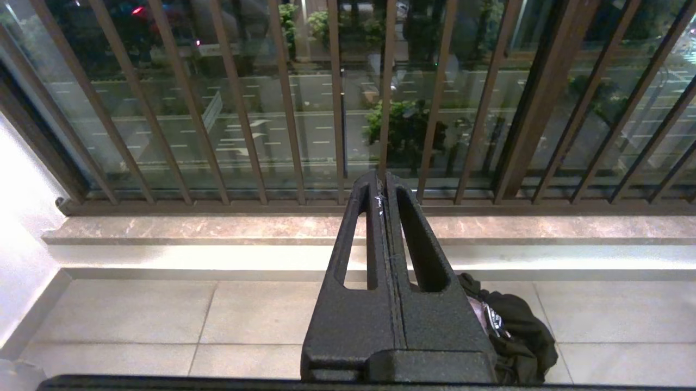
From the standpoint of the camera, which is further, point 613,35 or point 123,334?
point 123,334

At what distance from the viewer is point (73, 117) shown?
3.213 feet

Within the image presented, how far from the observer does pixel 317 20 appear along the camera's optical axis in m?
0.770

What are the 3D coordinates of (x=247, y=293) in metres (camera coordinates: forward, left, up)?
(1.277, 0.364, -0.344)

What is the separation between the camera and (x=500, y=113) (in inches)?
37.48

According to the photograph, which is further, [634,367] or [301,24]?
[634,367]

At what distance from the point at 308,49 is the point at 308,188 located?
451mm

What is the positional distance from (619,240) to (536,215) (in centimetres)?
25.3

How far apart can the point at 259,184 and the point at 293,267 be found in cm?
34.3

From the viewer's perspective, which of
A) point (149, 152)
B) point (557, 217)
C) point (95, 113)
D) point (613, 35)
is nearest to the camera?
point (613, 35)

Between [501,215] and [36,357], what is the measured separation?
1.571 metres

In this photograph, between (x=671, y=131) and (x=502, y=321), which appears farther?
(x=671, y=131)

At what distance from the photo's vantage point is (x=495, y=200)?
1.129 metres

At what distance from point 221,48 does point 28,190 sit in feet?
2.619

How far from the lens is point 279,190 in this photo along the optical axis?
114.8 centimetres

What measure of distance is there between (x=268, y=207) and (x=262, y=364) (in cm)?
49.7

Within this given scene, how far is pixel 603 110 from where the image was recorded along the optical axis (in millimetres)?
921

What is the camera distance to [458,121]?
0.963 metres

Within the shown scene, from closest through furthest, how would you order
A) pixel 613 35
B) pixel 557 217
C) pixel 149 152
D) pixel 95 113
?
1. pixel 613 35
2. pixel 95 113
3. pixel 149 152
4. pixel 557 217

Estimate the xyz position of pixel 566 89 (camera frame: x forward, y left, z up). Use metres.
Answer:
(0.890, -0.547, 0.272)

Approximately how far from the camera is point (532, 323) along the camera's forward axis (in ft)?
2.586

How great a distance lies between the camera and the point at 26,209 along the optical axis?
109.7 cm

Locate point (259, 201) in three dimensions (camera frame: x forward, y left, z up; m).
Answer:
(1.154, 0.291, -0.010)
